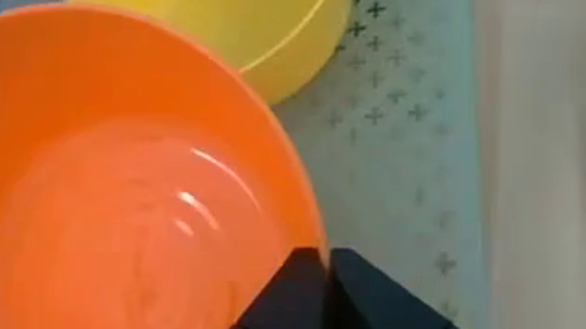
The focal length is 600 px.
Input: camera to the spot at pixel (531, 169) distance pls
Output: about 13.3 in
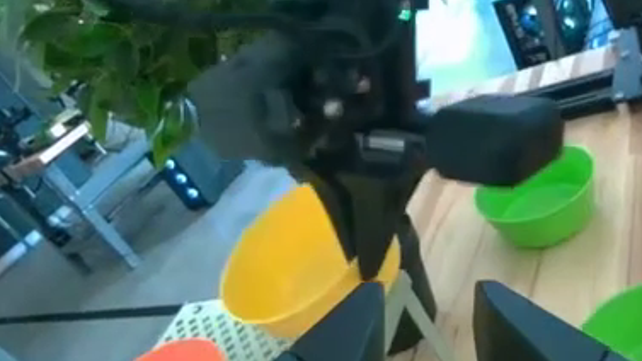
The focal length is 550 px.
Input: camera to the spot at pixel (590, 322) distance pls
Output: about 13.9 in
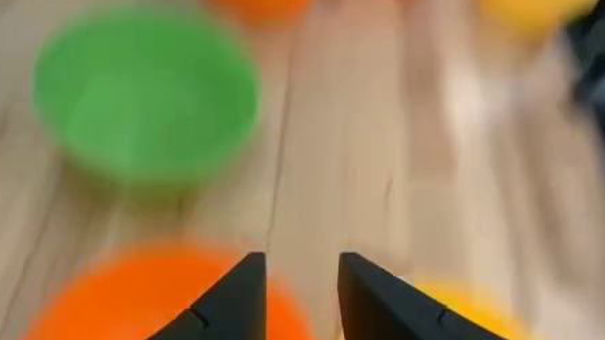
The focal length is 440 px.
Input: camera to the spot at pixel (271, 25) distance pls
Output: about 14.2 in
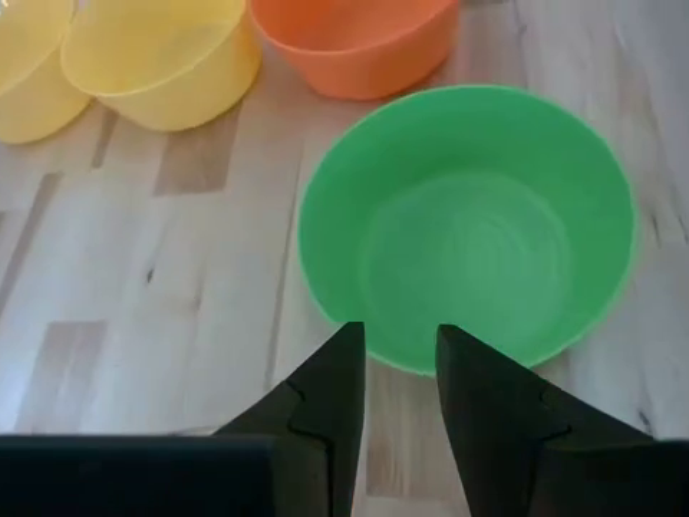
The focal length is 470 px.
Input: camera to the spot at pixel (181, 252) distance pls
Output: about 9.9 in
